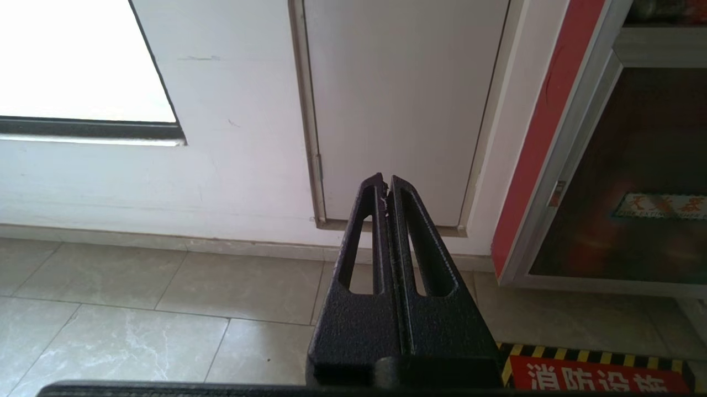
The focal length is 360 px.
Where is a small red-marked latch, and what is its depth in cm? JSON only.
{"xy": [560, 183], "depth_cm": 91.0}
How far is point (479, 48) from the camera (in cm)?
92.9
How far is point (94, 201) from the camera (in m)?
1.446
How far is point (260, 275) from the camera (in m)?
1.443
